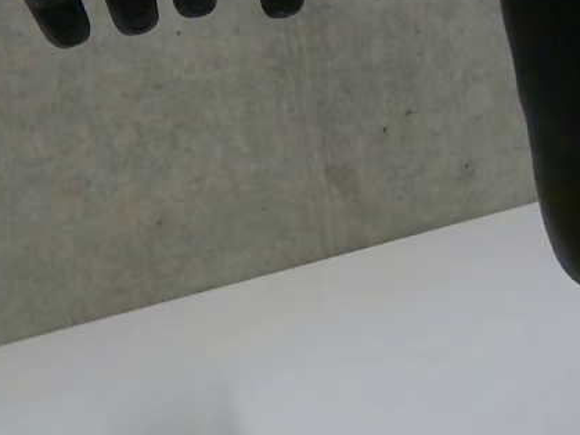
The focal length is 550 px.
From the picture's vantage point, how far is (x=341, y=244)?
2.423 feet

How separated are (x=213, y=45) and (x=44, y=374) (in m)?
0.409

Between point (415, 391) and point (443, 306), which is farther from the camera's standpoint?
point (443, 306)

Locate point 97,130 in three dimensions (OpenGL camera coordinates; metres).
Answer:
(-0.224, 0.102, -0.631)

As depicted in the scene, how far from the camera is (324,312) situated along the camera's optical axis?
23.27 inches

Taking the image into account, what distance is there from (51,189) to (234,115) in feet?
0.759

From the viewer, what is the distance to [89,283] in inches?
26.51

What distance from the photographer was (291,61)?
662mm

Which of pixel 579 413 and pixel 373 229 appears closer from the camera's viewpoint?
pixel 579 413

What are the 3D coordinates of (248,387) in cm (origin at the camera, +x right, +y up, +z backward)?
(-3.6, -14.8, -48.6)

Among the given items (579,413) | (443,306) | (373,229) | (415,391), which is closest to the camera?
(579,413)

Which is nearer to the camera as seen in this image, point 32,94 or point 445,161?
point 32,94

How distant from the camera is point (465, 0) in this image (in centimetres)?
69.4

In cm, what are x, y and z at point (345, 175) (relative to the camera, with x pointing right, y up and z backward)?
(7.3, 5.7, -71.6)

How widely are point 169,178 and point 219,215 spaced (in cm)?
7.8

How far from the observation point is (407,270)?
651mm

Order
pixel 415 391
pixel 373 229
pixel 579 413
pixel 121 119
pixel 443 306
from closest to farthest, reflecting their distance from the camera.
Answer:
1. pixel 579 413
2. pixel 415 391
3. pixel 443 306
4. pixel 121 119
5. pixel 373 229

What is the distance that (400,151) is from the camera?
72.6 cm

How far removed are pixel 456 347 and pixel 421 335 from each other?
3.7cm

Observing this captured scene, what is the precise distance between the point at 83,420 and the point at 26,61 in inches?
15.11

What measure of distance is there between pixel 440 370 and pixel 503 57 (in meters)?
0.470

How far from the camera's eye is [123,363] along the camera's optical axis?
567 mm

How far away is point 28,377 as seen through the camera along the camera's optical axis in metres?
0.578
